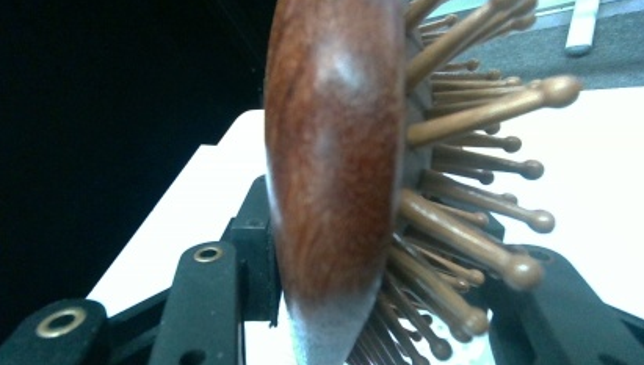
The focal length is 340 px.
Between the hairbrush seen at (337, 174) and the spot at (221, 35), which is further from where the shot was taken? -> The spot at (221, 35)
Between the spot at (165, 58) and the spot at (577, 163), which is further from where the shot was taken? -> The spot at (165, 58)
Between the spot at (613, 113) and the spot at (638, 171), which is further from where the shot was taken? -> The spot at (613, 113)
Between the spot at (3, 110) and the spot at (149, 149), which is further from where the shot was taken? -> The spot at (149, 149)
